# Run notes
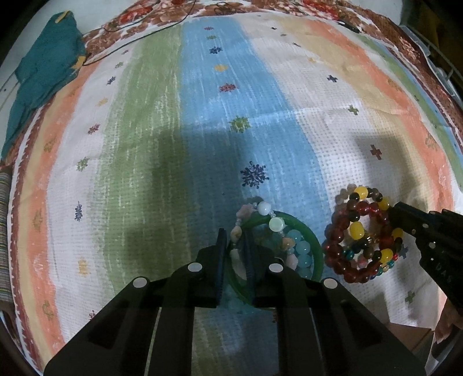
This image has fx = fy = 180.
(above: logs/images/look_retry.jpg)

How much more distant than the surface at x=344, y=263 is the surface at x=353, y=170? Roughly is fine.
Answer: I'd say 29 millimetres.
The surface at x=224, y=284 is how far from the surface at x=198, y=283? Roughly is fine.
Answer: Best guess: 59 millimetres.
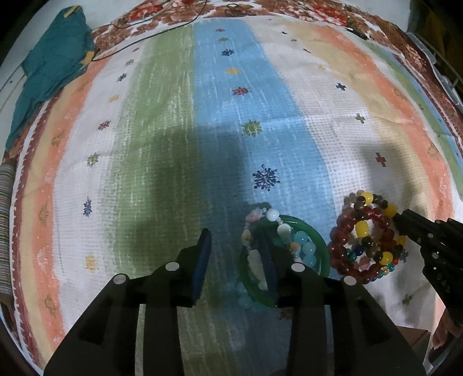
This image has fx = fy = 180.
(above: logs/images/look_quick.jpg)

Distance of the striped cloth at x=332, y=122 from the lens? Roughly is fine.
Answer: The striped cloth at x=332, y=122 sits about 170 millimetres away.
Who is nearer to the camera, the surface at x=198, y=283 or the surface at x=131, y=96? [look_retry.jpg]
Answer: It looks like the surface at x=198, y=283 is nearer.
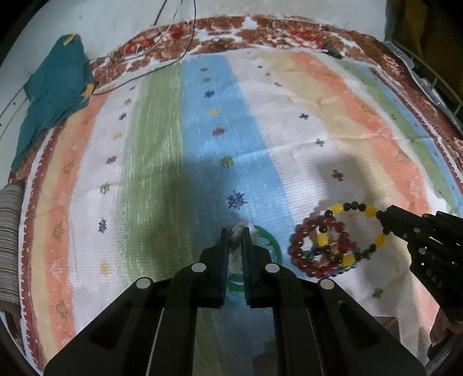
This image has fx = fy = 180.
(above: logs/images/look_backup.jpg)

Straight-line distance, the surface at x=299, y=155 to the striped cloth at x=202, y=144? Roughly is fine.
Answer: It's about 139 millimetres.
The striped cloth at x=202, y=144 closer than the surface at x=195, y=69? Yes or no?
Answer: Yes
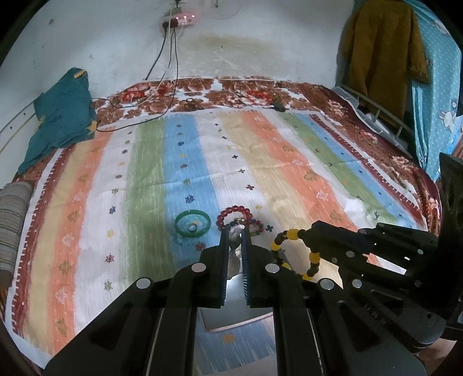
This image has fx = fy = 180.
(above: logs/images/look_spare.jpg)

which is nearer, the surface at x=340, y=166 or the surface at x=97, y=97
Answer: The surface at x=340, y=166 sits closer.
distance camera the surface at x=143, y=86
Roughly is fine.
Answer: Around 770 millimetres.
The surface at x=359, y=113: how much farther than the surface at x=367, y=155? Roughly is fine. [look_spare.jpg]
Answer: The surface at x=359, y=113 is farther by 275 millimetres.
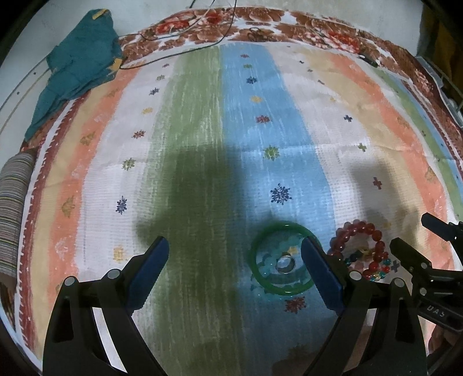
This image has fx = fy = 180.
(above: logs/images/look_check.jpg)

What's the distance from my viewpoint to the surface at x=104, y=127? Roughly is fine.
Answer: Looks like 253 millimetres.
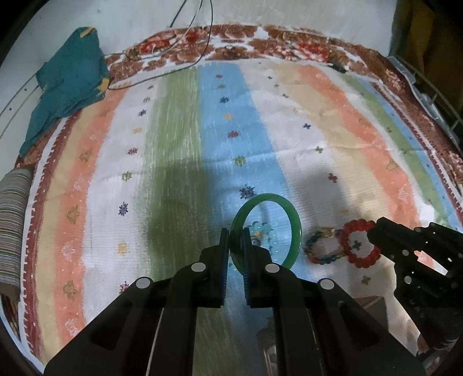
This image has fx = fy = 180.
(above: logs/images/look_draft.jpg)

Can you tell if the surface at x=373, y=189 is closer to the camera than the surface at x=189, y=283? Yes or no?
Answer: No
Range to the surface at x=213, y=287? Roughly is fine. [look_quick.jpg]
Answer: 124 millimetres from the camera.
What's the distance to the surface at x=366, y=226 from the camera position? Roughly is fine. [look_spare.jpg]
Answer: It's about 374 millimetres away.
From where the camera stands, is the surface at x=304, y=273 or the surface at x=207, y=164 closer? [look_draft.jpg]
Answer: The surface at x=304, y=273 sits closer.
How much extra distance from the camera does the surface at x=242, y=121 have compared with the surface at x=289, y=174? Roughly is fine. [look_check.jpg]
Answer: 39 millimetres farther.
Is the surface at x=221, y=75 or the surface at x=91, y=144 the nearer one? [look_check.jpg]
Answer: Looks like the surface at x=91, y=144.
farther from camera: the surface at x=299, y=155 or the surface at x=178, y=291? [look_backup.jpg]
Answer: the surface at x=299, y=155
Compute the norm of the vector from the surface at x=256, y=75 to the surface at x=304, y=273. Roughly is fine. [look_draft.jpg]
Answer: I get 478 millimetres.
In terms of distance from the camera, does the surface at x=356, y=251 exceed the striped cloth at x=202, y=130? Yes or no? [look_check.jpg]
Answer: No
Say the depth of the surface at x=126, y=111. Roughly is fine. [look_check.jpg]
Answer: The camera is 266 millimetres from the surface at x=126, y=111.
